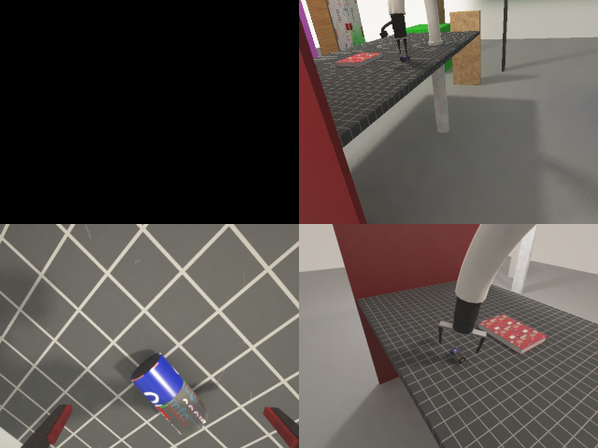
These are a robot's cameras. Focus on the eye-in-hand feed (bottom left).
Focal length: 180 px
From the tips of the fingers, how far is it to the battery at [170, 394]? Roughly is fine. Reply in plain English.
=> Straight-line range from the fingertips to the battery at [170, 394]: 1 centimetre.
